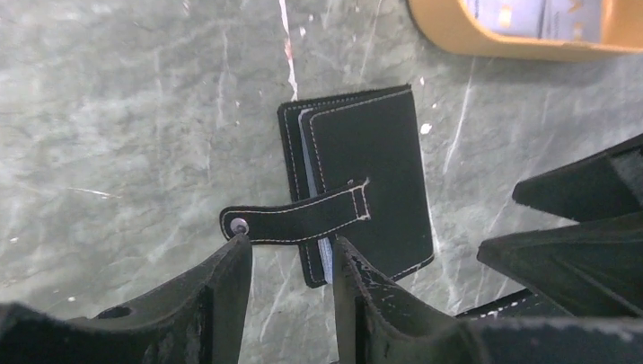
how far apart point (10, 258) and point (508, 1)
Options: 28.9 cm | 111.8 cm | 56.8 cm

28.9 cm

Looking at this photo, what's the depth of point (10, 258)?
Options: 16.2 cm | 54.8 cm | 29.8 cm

16.2 cm

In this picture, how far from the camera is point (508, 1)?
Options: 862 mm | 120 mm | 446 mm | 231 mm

231 mm

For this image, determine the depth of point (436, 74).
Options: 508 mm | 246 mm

246 mm

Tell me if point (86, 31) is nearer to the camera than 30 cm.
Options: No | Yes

Yes

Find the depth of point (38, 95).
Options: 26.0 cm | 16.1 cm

16.1 cm

